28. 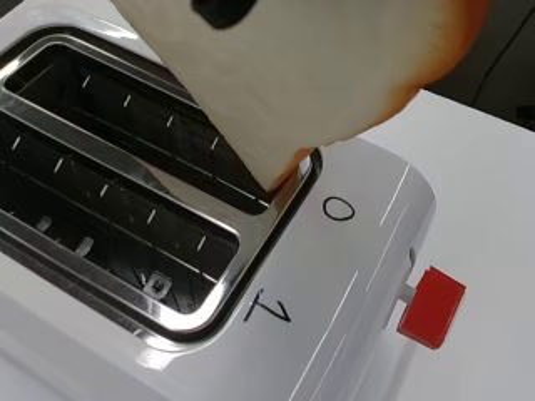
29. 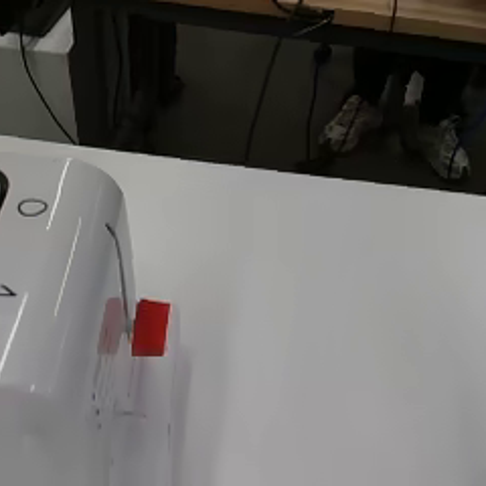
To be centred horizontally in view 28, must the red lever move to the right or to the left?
left
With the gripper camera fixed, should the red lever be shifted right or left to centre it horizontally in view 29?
right
